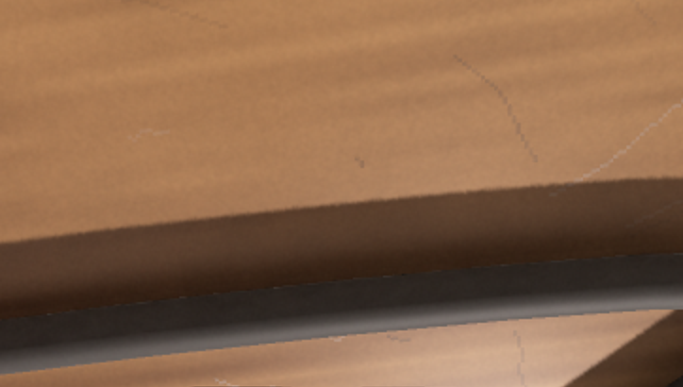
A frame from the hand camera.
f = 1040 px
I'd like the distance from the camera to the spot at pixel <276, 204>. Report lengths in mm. About 113mm.
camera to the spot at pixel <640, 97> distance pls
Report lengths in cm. The camera is 11.2cm from the spot at pixel <640, 97>.
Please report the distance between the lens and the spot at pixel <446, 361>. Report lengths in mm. It's roughly 125mm from the lens.
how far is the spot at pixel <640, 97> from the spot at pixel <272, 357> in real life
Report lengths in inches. It's about 2.0in.
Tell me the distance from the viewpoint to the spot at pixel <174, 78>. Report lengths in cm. 10.4cm, roughly.
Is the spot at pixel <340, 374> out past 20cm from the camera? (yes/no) No.
